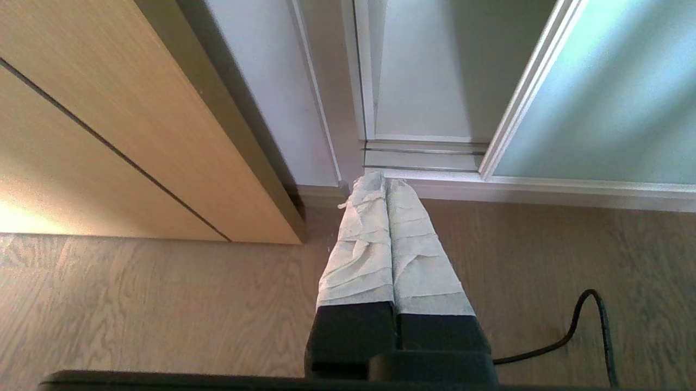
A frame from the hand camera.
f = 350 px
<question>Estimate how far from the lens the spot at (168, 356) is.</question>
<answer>Around 66 cm</answer>
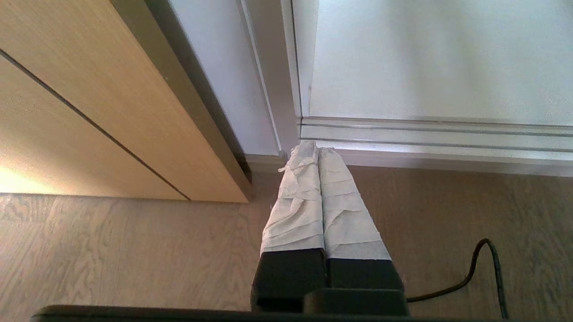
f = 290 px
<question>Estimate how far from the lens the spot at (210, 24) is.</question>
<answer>Around 38 cm</answer>
